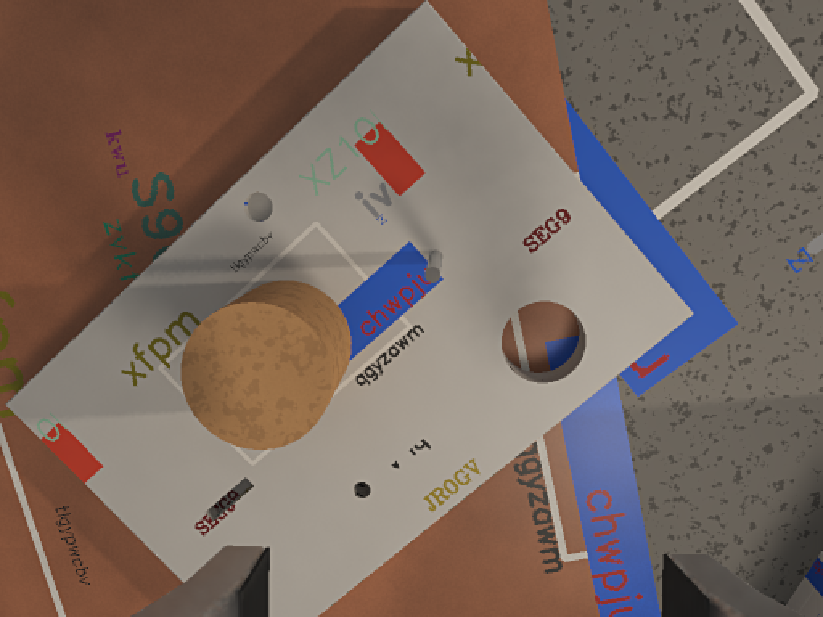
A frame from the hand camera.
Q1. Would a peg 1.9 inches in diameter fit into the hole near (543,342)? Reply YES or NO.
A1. NO

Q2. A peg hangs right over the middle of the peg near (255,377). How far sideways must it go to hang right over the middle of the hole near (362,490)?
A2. approximately 2.3 inches

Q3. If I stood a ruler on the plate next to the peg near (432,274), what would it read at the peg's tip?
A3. approximately 1.7 inches

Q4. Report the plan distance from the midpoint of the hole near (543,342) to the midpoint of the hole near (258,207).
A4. approximately 4.2 inches

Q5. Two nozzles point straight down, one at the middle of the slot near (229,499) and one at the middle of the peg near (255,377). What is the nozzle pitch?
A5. approximately 2.5 inches

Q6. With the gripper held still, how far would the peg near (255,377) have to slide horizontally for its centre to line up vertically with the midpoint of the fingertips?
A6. approximately 2.7 inches

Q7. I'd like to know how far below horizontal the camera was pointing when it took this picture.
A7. approximately 79 deg

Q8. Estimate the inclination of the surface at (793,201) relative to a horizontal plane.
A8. approximately 0 deg

